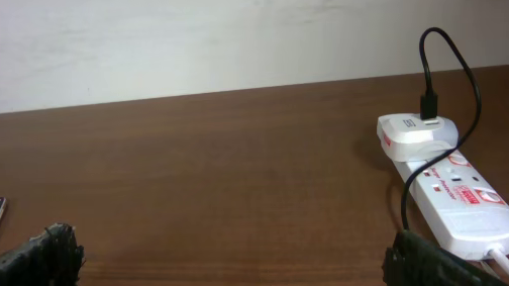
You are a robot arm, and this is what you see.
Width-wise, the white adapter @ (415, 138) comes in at 50 mm.
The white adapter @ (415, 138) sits 330 mm from the camera.
